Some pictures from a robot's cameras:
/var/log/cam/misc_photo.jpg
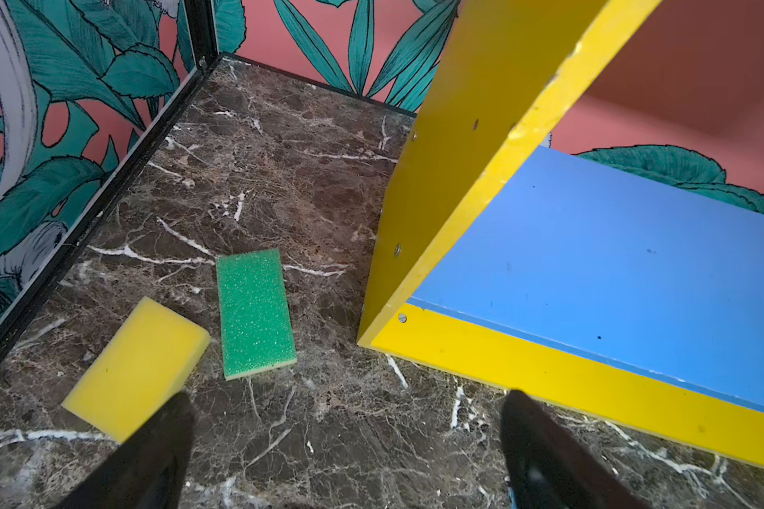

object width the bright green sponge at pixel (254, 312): 0.067 metres
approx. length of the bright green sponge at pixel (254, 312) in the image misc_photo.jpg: 0.115 metres
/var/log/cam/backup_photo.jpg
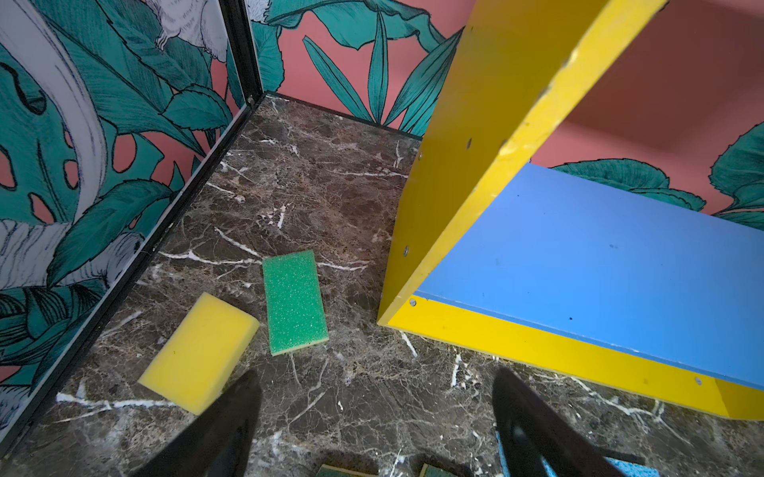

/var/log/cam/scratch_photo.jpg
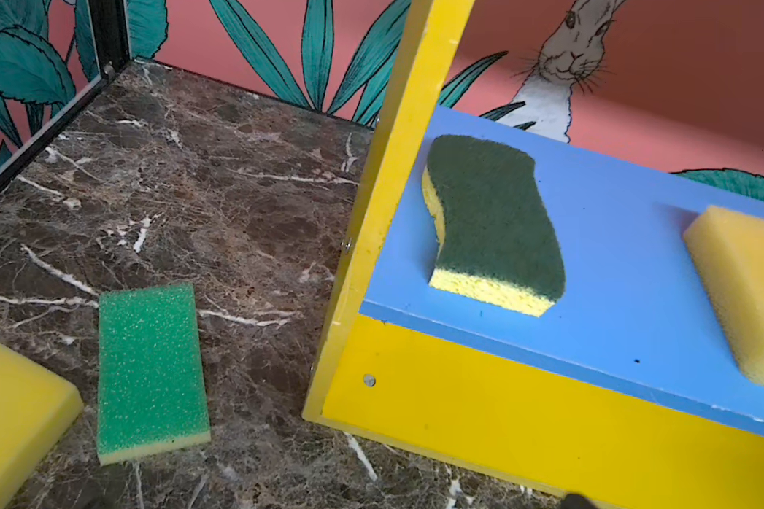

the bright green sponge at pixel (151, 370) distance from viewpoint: 0.341 metres
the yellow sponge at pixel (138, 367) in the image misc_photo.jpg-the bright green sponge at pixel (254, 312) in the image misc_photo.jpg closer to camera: the yellow sponge
